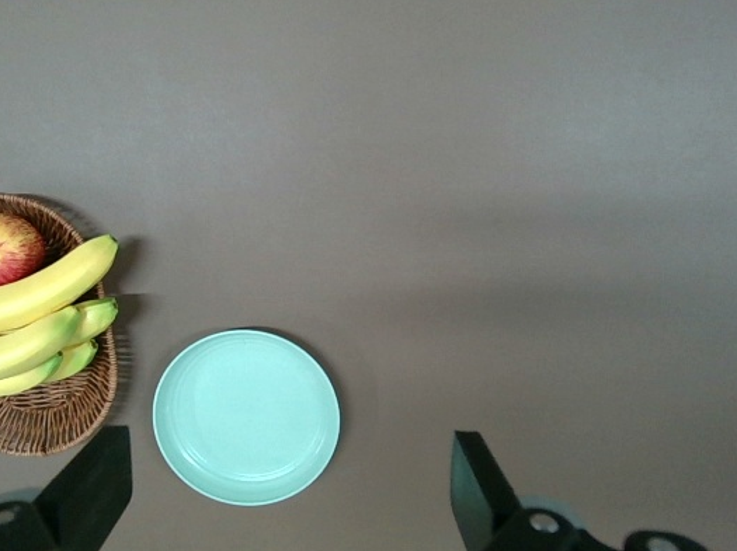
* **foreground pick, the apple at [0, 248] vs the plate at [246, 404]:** apple
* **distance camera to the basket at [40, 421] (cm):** 58.9
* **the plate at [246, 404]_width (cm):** 19.8
